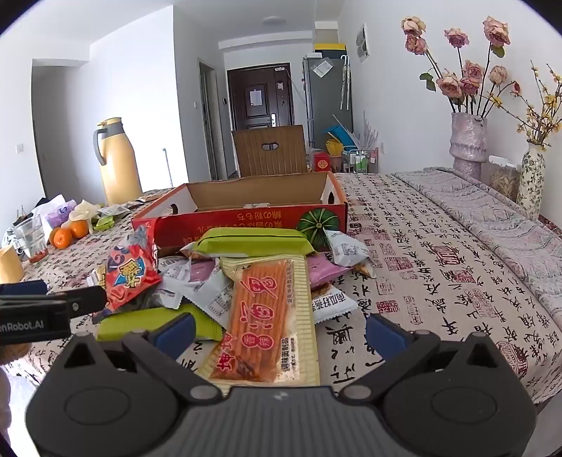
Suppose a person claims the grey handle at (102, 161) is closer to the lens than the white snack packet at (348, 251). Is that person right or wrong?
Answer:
wrong
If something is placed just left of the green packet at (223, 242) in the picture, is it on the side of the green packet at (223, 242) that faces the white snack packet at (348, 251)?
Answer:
no
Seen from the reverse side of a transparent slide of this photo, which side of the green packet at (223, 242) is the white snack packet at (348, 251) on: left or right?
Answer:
left
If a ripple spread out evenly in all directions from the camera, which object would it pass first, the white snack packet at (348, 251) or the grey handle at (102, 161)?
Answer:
the white snack packet
